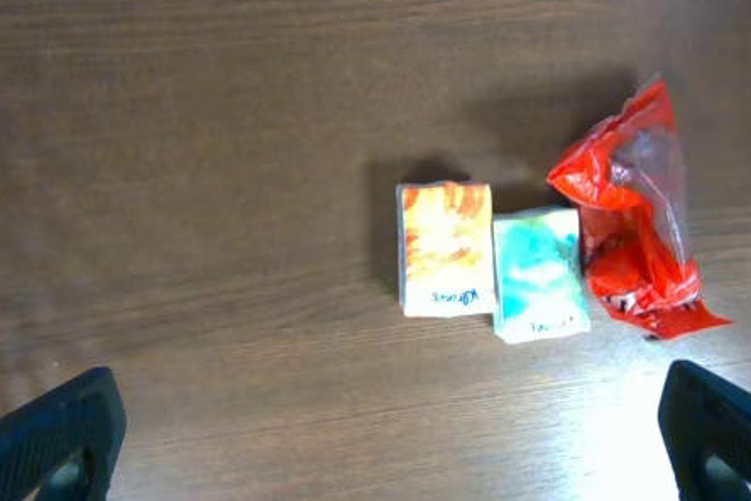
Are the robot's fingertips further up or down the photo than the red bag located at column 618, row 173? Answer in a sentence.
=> The robot's fingertips are further down in the photo.
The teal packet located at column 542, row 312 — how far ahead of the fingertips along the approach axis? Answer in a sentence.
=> Along where the gripper points, the separation between its tips and the teal packet located at column 542, row 312 is 186 millimetres.
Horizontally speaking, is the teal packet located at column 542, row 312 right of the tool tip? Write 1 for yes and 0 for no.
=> 1
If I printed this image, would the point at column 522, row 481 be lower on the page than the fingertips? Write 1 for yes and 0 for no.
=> 1.
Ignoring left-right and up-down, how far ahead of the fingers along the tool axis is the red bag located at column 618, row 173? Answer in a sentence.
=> For the fingertips to be even with the red bag located at column 618, row 173, the arm must advance 225 millimetres.
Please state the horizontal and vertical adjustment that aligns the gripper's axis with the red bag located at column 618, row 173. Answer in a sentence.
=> To line the gripper up with the red bag located at column 618, row 173 in its own frame, it should move 130 millimetres right and 54 millimetres down.
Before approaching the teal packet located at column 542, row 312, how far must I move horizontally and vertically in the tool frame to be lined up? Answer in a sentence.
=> In the gripper's frame, pointing the fingers straight at the teal packet located at column 542, row 312 calls for a shift of 84 millimetres right and 125 millimetres down.
